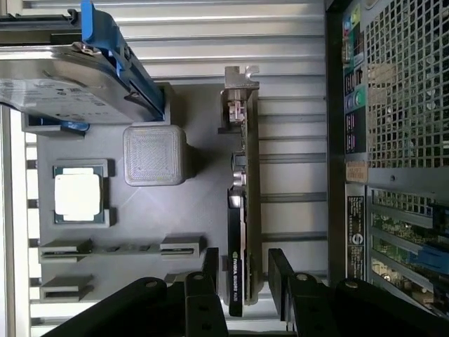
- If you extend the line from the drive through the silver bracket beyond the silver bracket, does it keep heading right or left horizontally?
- Right.
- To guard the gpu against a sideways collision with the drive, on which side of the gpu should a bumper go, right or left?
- Left.
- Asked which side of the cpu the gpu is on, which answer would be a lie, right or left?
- Left.
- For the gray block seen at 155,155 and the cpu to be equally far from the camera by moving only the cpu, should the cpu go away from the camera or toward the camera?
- Toward the camera.
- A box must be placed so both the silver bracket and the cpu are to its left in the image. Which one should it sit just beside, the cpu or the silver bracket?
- The silver bracket.
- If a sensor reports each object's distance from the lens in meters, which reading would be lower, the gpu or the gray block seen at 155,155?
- The gray block.
